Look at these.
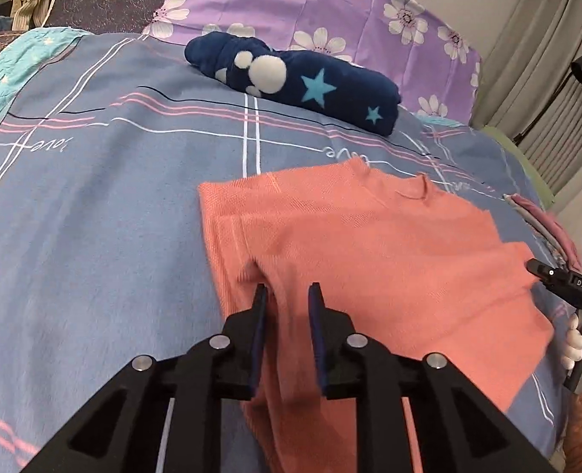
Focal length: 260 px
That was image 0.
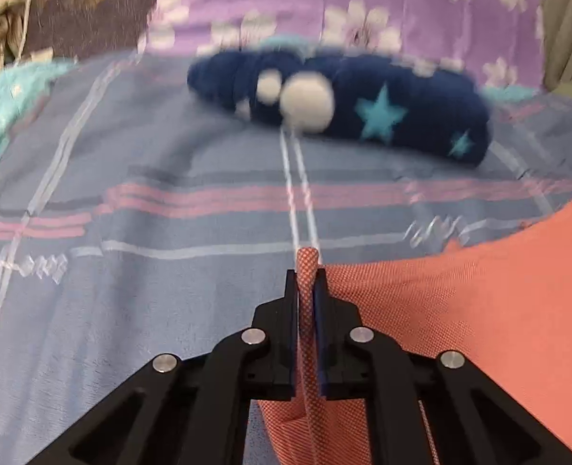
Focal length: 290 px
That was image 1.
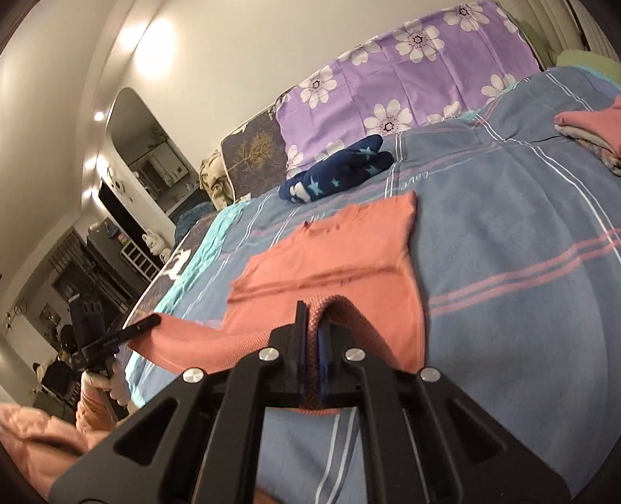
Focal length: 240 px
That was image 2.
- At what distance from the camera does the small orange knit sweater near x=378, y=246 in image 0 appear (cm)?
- approx. 20.6 cm
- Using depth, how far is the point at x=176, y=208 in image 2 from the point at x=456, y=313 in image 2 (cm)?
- approx. 362.8 cm
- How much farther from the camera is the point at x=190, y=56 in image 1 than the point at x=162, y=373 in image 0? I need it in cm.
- 46.3 cm
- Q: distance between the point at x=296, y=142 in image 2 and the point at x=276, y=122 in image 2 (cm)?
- approx. 20.3 cm
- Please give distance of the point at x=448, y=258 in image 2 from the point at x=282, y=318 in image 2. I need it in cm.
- approx. 24.8 cm
